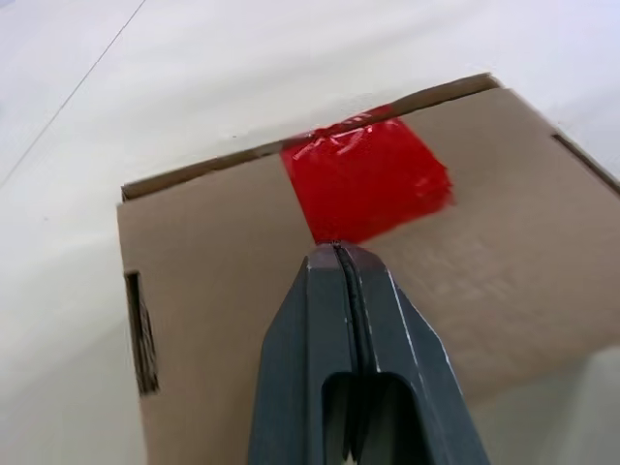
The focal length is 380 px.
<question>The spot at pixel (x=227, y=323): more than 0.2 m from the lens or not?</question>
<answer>no</answer>
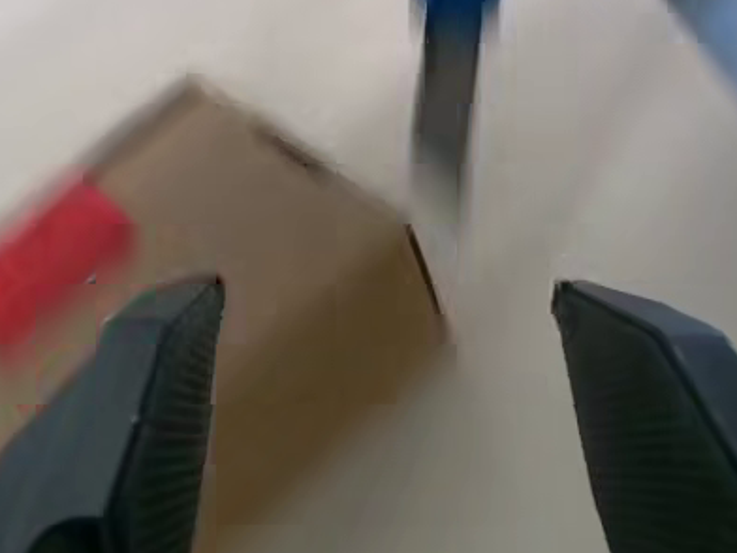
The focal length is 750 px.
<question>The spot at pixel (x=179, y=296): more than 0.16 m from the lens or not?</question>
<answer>no</answer>
